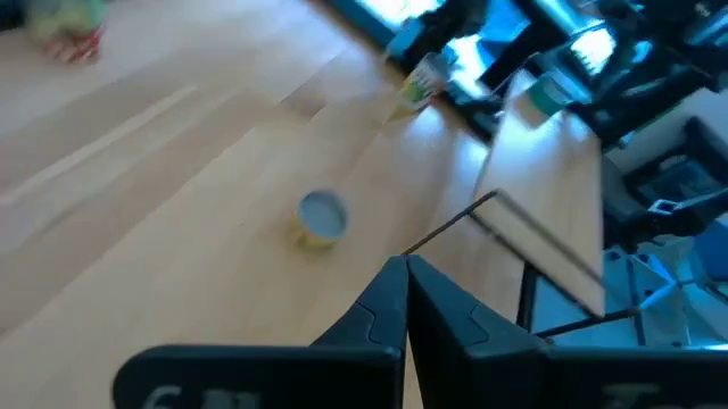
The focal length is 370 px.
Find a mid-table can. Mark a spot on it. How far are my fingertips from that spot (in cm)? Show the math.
Where the fingertips would meet: at (401, 273), depth ~ 11.0 cm
Mid-table can: at (322, 216), depth ~ 43.4 cm
Ahead = object depth - fingertip depth = 43.4 - 11.0 = 32.4 cm
Right of the fingertips ~ -6.3 cm
Down from the fingertips ~ -1.0 cm
Total distance = sqrt(ahead**2 + right**2 + down**2) = sqrt(32.4**2 + (-6.3)**2 + (-1.0)**2) = 33.0 cm
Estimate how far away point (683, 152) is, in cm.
295.2
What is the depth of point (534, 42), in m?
0.99
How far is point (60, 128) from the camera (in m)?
0.36
